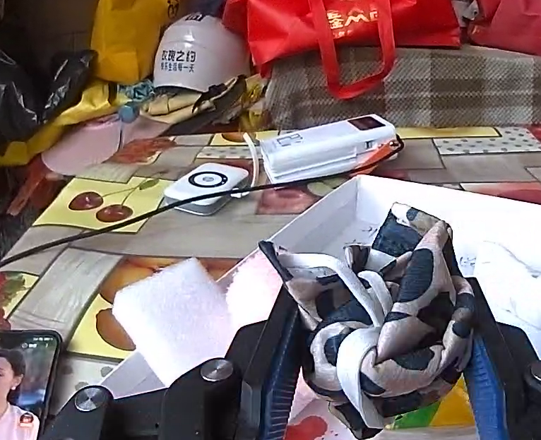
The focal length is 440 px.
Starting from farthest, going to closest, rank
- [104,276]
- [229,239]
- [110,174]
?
[110,174]
[229,239]
[104,276]

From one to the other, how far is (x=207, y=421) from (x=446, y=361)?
53 millimetres

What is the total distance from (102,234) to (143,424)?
0.323 metres

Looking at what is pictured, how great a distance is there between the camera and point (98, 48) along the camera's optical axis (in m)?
0.806

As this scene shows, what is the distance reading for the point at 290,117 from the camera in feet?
2.493

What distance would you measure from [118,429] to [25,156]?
0.992m

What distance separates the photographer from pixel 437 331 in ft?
0.304

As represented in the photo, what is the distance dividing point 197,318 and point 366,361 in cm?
11.2

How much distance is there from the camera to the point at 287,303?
0.106 metres

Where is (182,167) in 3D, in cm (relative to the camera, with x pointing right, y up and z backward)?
(-10.7, 6.0, -51.4)

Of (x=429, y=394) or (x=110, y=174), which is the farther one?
(x=110, y=174)

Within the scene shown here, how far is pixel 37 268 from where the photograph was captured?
320 millimetres

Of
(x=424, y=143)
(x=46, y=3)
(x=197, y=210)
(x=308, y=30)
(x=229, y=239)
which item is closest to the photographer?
(x=229, y=239)

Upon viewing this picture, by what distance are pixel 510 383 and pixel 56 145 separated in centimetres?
96.5

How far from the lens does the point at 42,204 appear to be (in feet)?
2.739

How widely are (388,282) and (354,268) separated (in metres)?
0.011

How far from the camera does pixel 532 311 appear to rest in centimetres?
21.1

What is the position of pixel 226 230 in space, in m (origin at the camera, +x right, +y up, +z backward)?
(-0.039, -0.009, -0.383)

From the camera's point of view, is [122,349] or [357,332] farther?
[122,349]

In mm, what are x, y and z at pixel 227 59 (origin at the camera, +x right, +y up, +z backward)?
(-96, 311, -820)

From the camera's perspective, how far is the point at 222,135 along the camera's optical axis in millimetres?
626

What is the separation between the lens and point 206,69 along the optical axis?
0.811 m

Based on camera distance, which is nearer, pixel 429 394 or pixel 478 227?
pixel 429 394
